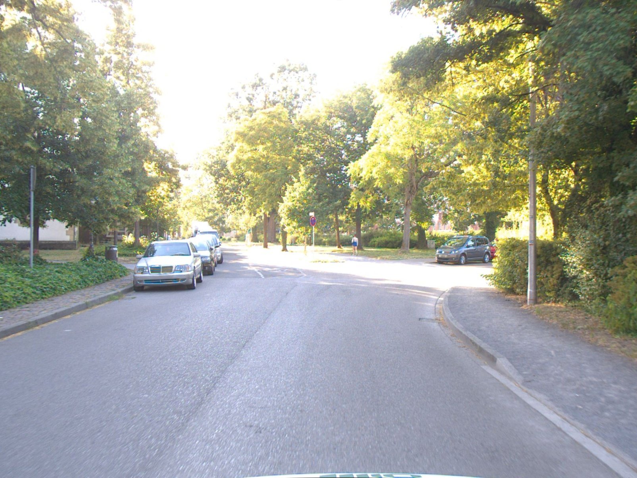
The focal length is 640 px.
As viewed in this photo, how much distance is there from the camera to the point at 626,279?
1004 cm

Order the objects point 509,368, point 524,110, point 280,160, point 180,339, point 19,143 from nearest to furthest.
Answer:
point 509,368 < point 180,339 < point 524,110 < point 19,143 < point 280,160

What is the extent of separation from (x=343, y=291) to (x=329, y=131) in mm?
43898

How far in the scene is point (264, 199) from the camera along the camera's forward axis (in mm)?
62336

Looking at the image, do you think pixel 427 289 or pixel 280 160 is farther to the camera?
pixel 280 160

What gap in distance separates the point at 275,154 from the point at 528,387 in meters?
59.8

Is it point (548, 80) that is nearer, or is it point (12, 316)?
point (548, 80)

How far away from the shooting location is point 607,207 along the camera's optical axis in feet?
37.6

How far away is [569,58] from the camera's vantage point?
745cm

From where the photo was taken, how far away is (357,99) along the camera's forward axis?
5727 cm

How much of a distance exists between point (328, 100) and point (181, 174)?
22.3m

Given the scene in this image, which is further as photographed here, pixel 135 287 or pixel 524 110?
pixel 135 287

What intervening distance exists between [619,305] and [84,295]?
41.4 feet

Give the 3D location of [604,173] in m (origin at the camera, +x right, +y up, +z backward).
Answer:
(5.03, 1.10, -11.16)

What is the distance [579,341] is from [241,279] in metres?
15.6

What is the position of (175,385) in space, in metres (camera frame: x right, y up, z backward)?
(-1.47, -1.44, -6.69)

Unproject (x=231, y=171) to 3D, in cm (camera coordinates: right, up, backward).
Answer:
(-841, 624, -6257)

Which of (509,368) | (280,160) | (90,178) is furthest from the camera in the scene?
(280,160)

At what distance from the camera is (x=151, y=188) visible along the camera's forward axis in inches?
1409

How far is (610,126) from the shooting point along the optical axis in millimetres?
10165

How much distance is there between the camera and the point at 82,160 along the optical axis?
23250 mm

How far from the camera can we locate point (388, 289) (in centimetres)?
1976

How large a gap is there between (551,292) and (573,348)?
5.04 meters
